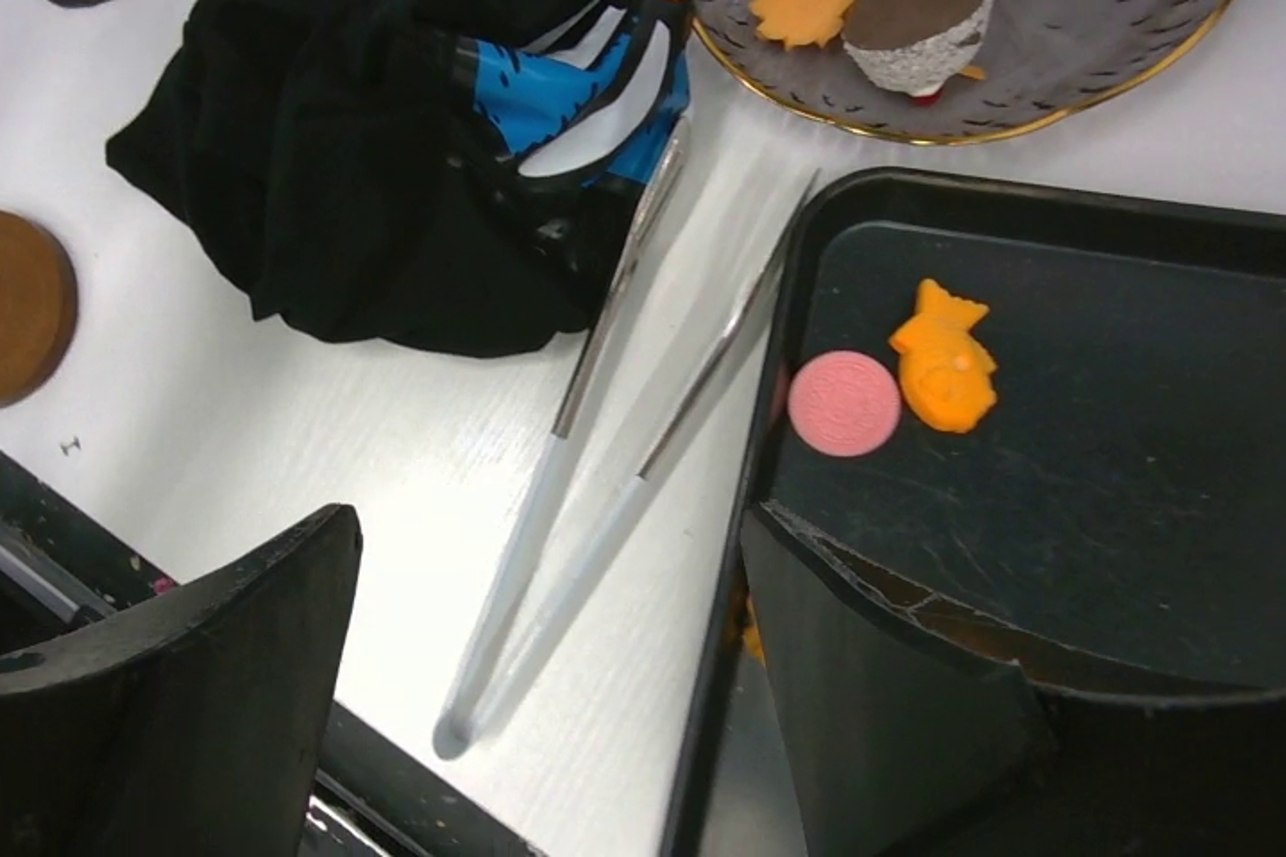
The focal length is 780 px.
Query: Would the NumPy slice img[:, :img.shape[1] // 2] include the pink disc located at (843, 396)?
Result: no
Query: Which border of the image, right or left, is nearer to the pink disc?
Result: right
